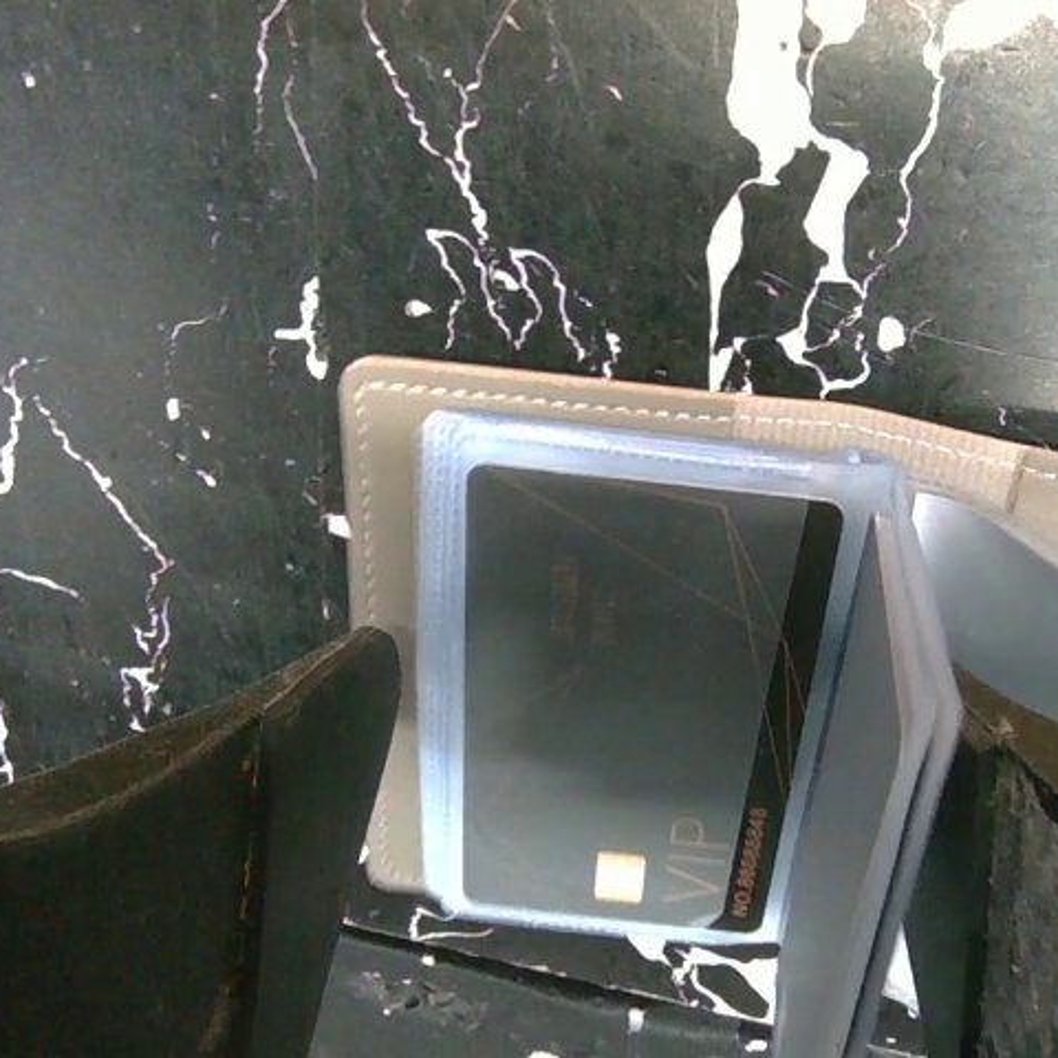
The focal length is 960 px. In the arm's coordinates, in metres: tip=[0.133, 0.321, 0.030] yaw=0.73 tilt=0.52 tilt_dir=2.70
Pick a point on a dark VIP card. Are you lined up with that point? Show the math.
Dark VIP card: at (642, 585)
Going straight down, the gripper lands at: (623, 651)
Error right in the image ≈ 0.004 m
Error up in the image ≈ 0.014 m
Image right, in the arm's axes = (cos(yaw), sin(yaw)) = (cos(0.73), sin(0.73)) = (0.745, 0.667)
Image up, in the arm's axes = (-sin(yaw), cos(yaw)) = (-0.667, 0.745)
Move = error right × image right + error up × image up = 0.004 × (0.745, 0.667) + 0.014 × (-0.667, 0.745) = (-0.006, 0.013) m
New position = tip + move = (0.133, 0.321) + (-0.006, 0.013) = (0.127, 0.334) m
Distance to move = √((-0.006)² + 0.013²) = 0.014 m
Lined up (within 0.02 m)? 0.014 < 0.02, so yes
